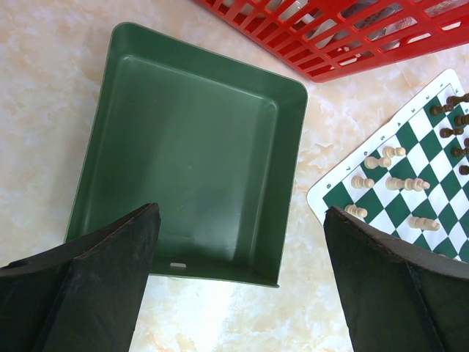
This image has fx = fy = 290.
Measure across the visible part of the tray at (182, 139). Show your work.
Actual size ≈ 20.1 cm
Opposite edges: (167, 276), (218, 55)
Apparent size = √((218 − 167)² + (276 − 55)²) = 227 px
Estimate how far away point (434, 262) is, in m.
0.08
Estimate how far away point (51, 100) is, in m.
0.26
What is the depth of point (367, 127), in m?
0.38
